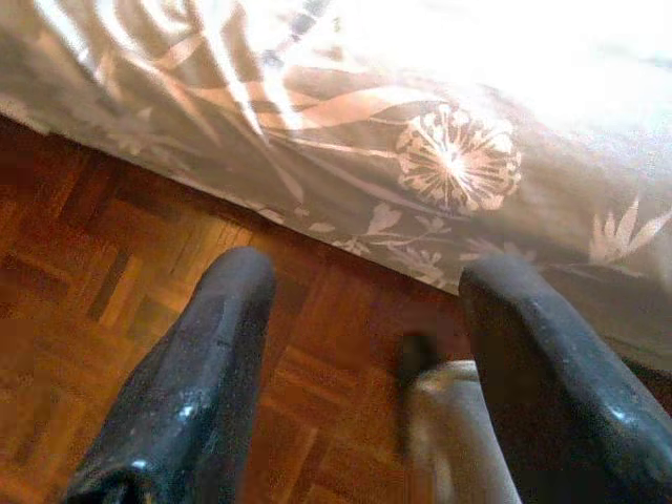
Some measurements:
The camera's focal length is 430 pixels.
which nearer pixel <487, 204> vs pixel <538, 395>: Pixel <538, 395>
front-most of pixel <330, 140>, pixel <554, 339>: Pixel <554, 339>
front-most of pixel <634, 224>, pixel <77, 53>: Pixel <634, 224>
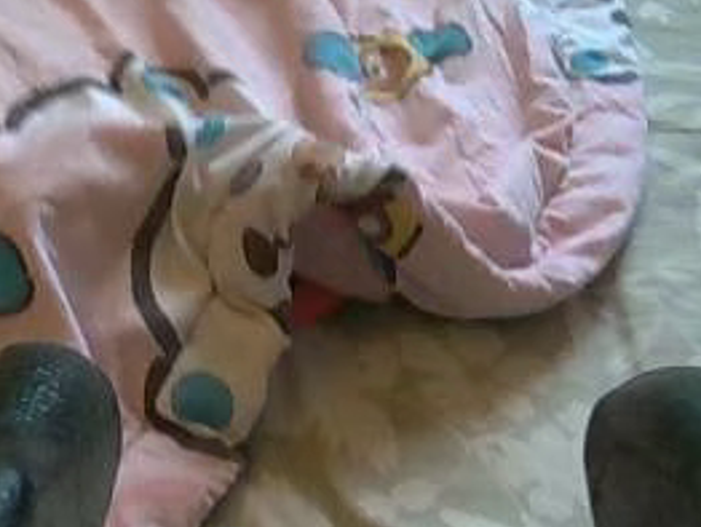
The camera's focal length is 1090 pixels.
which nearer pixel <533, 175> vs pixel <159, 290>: Pixel <159, 290>
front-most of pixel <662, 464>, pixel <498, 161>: Pixel <662, 464>
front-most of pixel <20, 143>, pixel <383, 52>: Pixel <20, 143>
